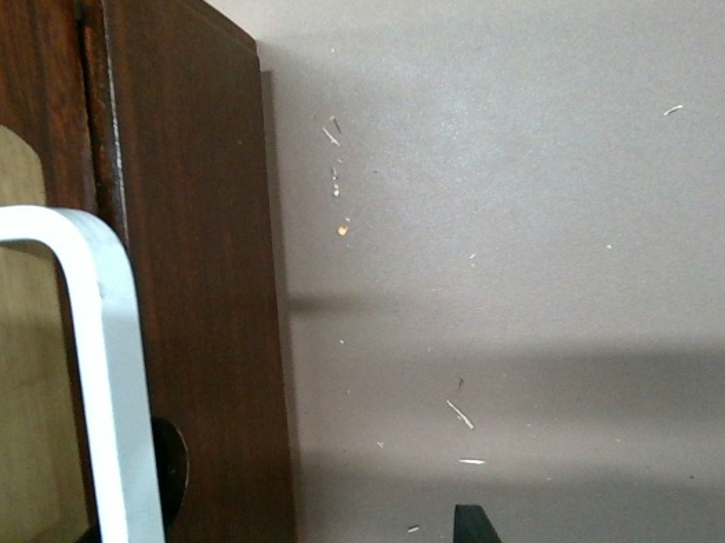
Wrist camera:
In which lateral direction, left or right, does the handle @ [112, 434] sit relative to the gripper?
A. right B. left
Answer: B.
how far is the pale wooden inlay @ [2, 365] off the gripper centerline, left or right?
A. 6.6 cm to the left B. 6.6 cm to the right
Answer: A.
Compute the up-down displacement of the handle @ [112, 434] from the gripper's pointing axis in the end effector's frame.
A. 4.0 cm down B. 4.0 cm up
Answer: B.
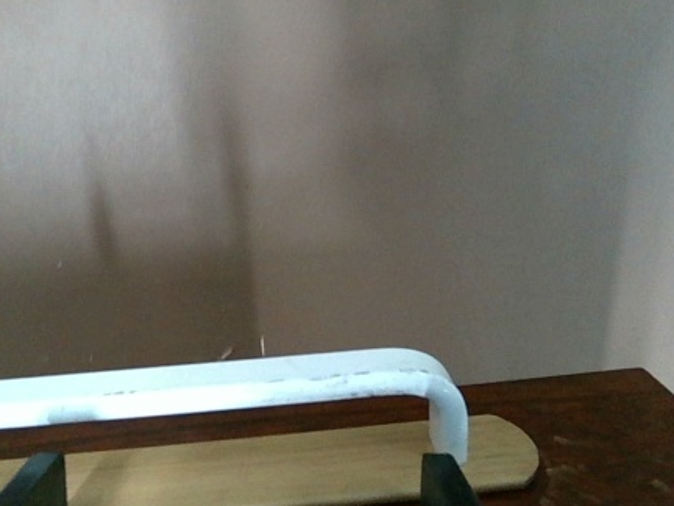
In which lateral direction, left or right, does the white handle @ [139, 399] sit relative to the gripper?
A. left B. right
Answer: A.
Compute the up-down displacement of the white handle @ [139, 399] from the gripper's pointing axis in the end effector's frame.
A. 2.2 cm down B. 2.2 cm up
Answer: B.
